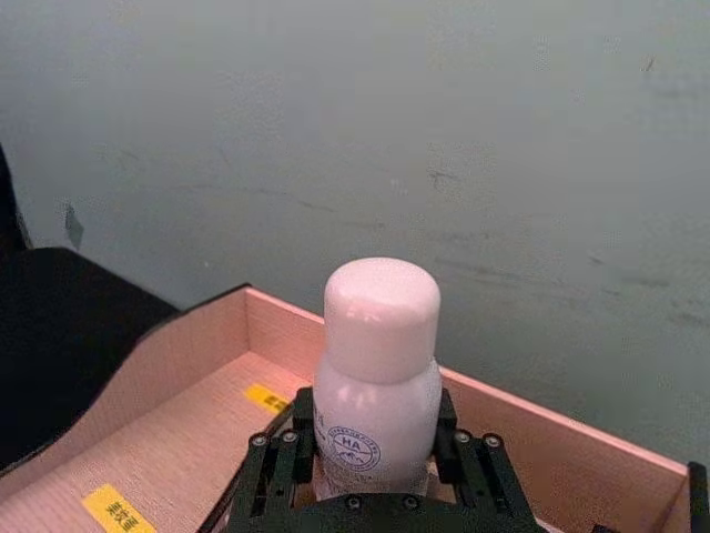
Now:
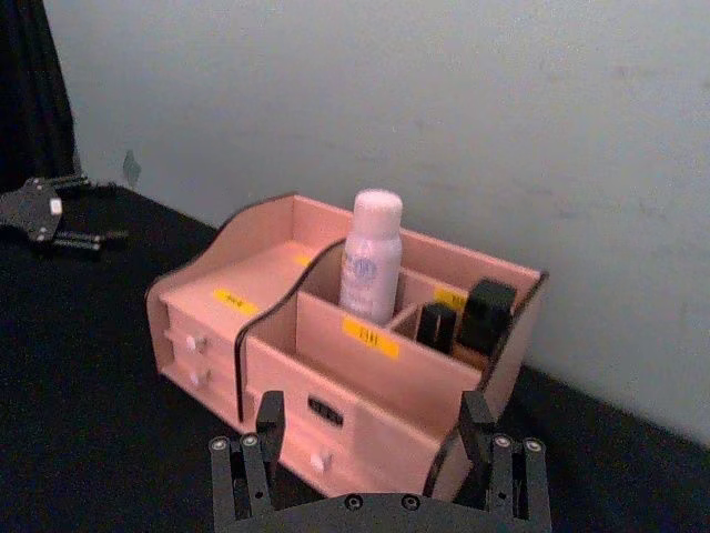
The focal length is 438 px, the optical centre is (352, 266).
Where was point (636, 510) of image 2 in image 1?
out of view
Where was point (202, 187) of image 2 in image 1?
[151, 252]
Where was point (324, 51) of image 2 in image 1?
[284, 71]
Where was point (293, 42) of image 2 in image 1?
[241, 62]
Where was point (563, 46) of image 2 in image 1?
[692, 32]
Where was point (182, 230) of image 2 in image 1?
[126, 310]
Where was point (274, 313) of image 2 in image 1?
out of view
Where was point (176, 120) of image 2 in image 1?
[114, 170]
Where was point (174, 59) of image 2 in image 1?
[103, 94]
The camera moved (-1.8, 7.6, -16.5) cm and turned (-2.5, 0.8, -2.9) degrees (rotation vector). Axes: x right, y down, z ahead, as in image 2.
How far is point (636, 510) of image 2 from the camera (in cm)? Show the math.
In image 1: out of view, so can't triangulate
Estimated depth ≈ 31.4 cm
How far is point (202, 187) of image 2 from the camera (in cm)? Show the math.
In image 1: (151, 252)
Lens distortion: small
With the camera's turn undone = (151, 252) rotated by (2.5, -0.8, 2.9) degrees = (144, 222)
Shift in x = 144 - 202 = -58 px
Pixels from centre = 144 - 352 = -208 px
Depth = (focal length * move right - pixels from centre * move ahead) / shift = (438 * (-1.8) - (-208) * (-16.5)) / (-58) = (-788.4 - 3432) / (-58) = -4220.4 / (-58) = 72.8 cm
